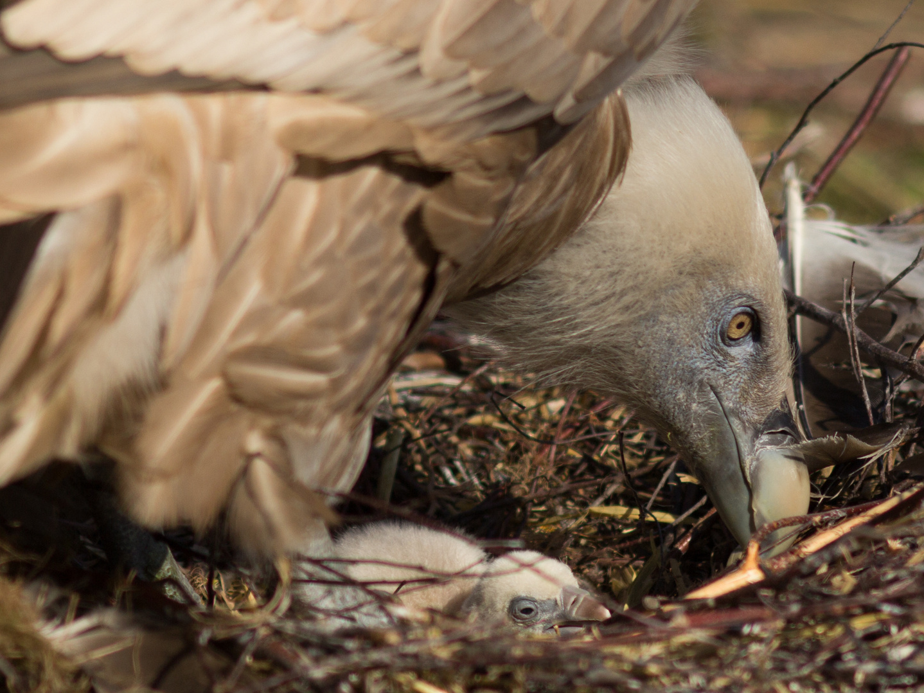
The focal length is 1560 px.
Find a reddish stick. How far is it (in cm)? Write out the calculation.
Position in the image: (860, 123)
Edges: (807, 202), (908, 47)
Span in pixels = sqrt((908 - 807)^2 + (202 - 47)^2) = 185 px
Physical span: about 8.5 cm
Depth = focal length * physical span / span in pixels = 1560 * 8.5 / 185 = 71.7 cm
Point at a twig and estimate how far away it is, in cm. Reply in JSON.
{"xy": [842, 79], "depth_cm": 64.2}
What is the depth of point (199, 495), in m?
0.47
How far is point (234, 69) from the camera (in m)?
0.43
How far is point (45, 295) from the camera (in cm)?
44.3
